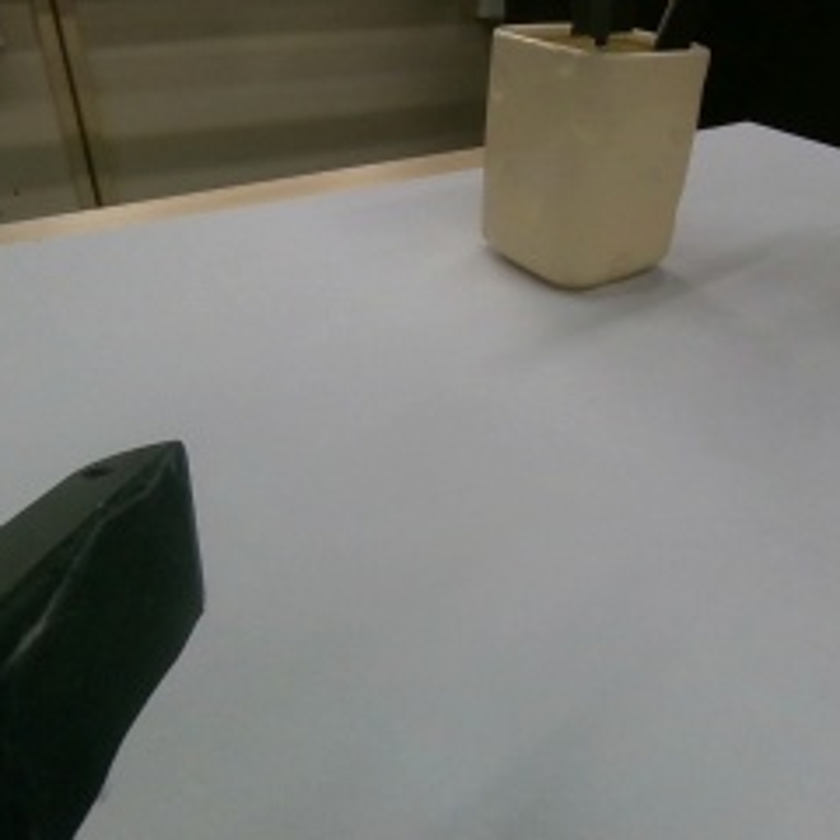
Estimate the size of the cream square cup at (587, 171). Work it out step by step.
True size ≈ 10.2 cm
Opposite edges: (577, 283), (600, 50)
Size in pixels = sqrt((600 - 577)^2 + (283 - 50)^2) = 234 px
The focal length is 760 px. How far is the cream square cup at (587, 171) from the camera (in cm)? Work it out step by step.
Distance = focal length * true size / size in pixels = 760 * 10.2 / 234 = 33.1 cm
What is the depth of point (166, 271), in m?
0.368
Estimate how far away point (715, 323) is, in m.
0.358
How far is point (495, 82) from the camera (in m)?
0.354
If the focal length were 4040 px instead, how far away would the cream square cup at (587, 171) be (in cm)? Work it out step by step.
Distance = focal length * true size / size in pixels = 4040 * 10.2 / 234 = 176.1 cm
